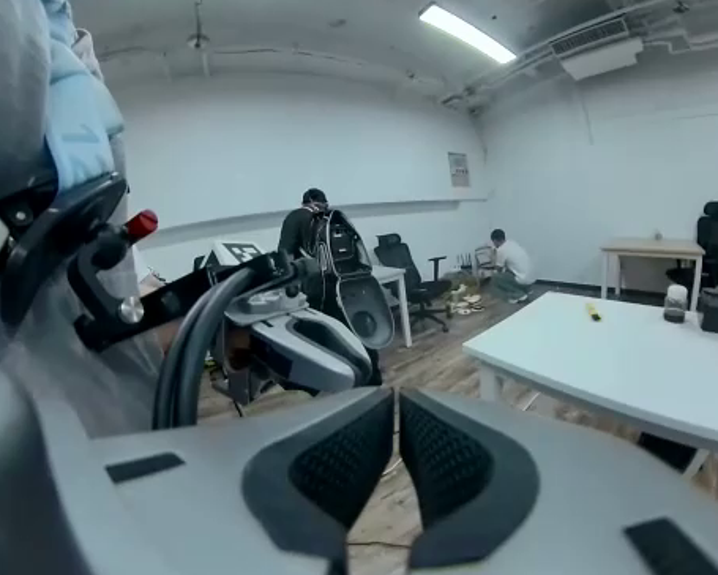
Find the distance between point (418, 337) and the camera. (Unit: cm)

224.7 centimetres.

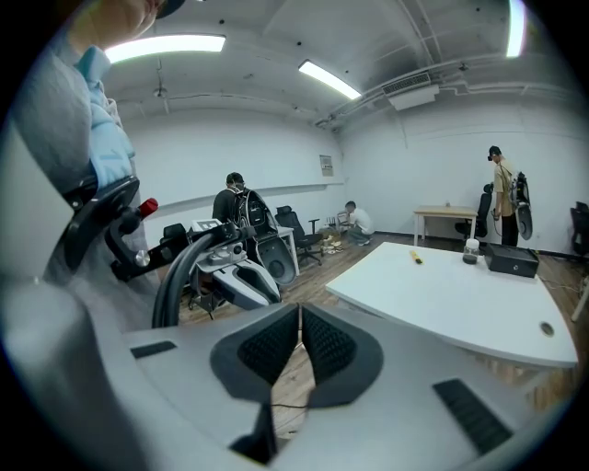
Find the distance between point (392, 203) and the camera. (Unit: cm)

281.7 centimetres.

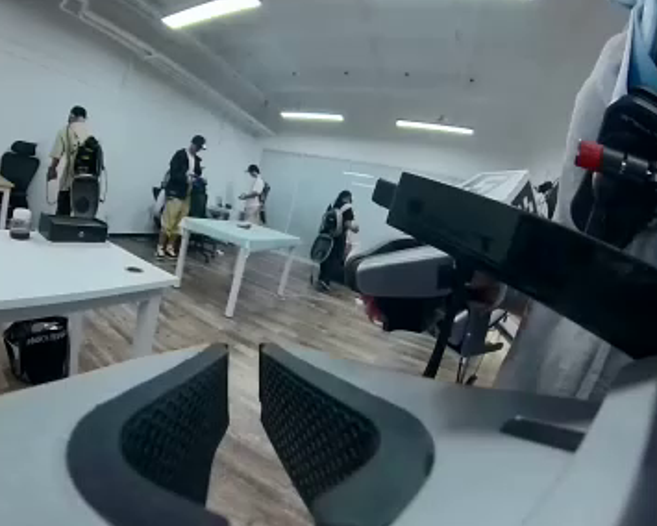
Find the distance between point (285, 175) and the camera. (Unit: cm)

576.1 centimetres.

